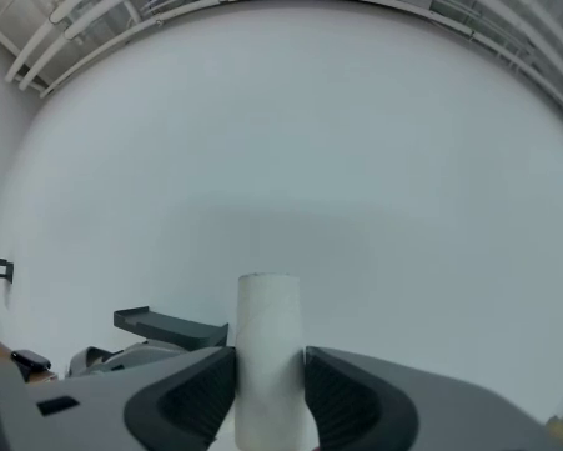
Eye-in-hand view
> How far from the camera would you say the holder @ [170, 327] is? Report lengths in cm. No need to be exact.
Approx. 21 cm.
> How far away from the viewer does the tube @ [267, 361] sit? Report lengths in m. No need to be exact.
Approx. 0.09 m.
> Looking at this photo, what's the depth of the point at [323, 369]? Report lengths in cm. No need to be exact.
Approx. 7 cm.
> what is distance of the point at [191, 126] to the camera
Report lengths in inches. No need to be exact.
Approx. 16 in.
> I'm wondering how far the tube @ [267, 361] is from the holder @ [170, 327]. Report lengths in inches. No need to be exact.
Approx. 8 in.
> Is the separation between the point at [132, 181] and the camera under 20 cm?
No.
